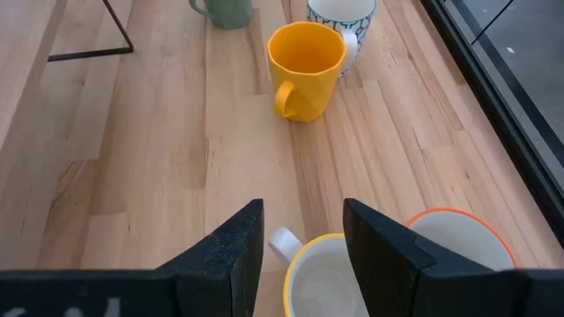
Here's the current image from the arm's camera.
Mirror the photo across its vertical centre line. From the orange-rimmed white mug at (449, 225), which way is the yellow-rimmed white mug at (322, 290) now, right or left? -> Right
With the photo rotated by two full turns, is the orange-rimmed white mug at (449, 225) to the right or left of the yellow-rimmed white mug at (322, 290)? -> Right
